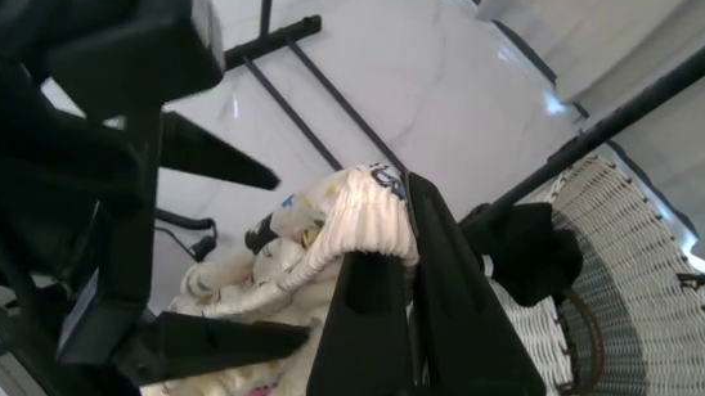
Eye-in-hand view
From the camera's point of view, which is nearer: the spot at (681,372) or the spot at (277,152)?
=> spot at (681,372)
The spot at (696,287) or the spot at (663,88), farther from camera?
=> spot at (696,287)
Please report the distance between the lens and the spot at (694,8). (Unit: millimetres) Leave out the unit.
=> 980
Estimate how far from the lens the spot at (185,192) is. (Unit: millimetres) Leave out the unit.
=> 937
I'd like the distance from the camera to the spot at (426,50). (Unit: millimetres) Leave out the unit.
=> 1314
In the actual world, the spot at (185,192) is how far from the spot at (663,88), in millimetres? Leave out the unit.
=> 876
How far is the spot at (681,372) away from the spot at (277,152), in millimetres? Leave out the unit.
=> 898
